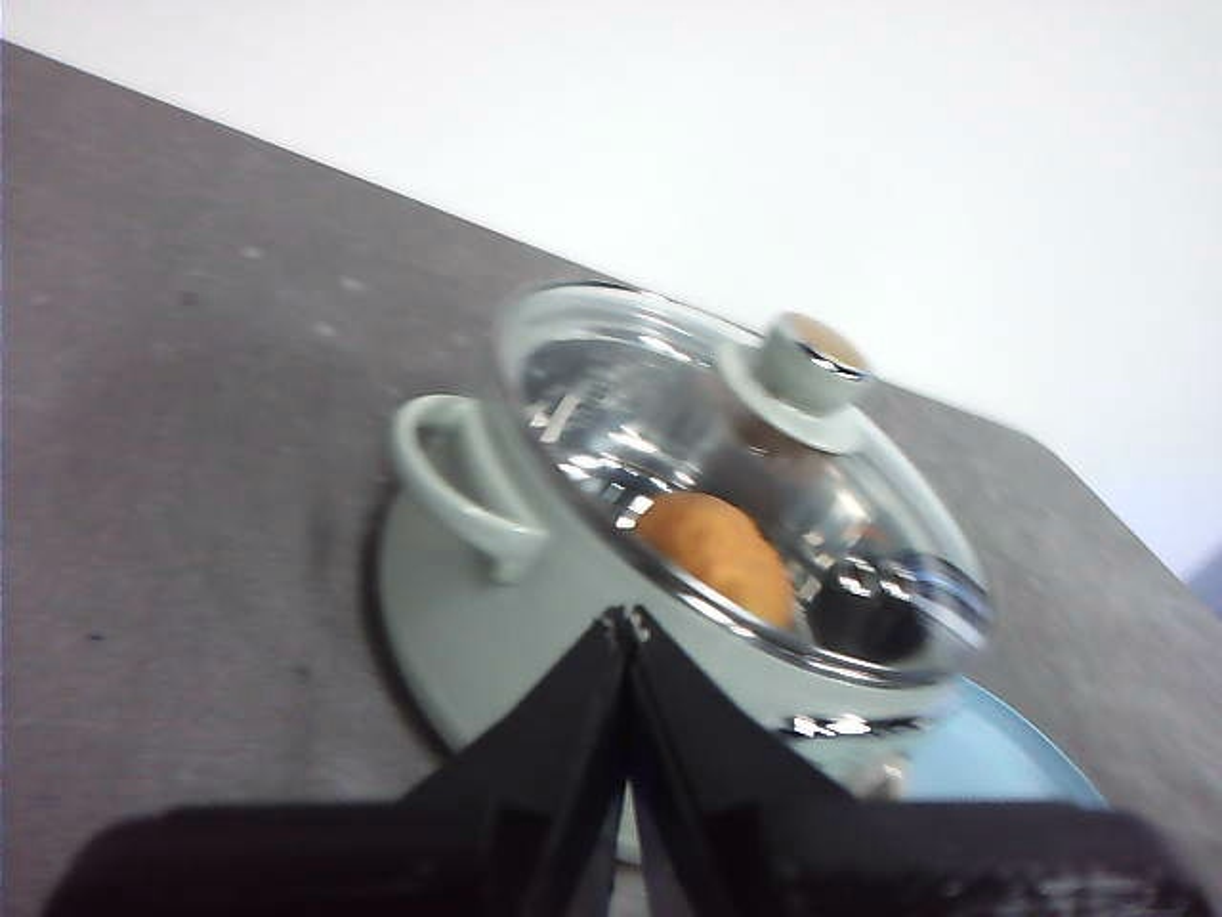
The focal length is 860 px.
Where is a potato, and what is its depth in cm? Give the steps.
Location: (718, 556)
Edge pixels: (653, 506), (792, 590)
Span in the image = sqrt((792 - 653)^2 + (590 - 506)^2) = 162 px
Actual span: about 7.0 cm
Depth = focal length * actual span / span in the image = 860 * 7.0 / 162 = 37.2 cm
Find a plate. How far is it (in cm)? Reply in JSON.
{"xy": [1012, 755], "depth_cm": 52.4}
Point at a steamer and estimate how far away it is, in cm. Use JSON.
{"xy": [495, 631], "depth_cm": 29.6}
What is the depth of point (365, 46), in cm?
69.2
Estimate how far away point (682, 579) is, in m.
0.263
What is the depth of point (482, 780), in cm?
8.2
